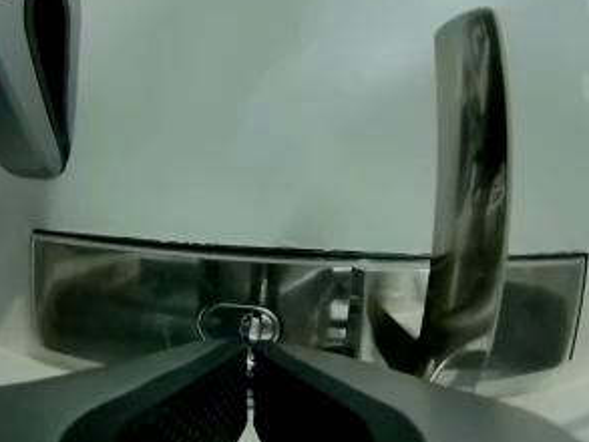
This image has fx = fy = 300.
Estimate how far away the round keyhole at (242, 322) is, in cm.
14.1
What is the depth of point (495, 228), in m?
0.073
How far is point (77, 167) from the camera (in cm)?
15.3
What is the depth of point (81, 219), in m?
0.150
